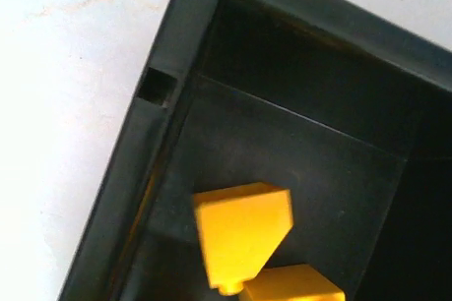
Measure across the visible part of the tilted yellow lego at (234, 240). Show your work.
Real size ~ 3.1 cm
Edges: (201, 246), (289, 231)
Size in the image = sqrt((289 - 201)**2 + (246 - 231)**2) = 89 px
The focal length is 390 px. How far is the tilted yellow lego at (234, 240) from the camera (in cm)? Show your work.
Depth = focal length * real size / size in the image = 390 * 3.1 / 89 = 13.6 cm
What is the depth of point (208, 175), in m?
0.161
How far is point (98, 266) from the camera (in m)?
0.085
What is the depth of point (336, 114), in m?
0.145
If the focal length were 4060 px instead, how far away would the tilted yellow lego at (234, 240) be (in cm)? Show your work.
Depth = focal length * real size / size in the image = 4060 * 3.1 / 89 = 141.4 cm
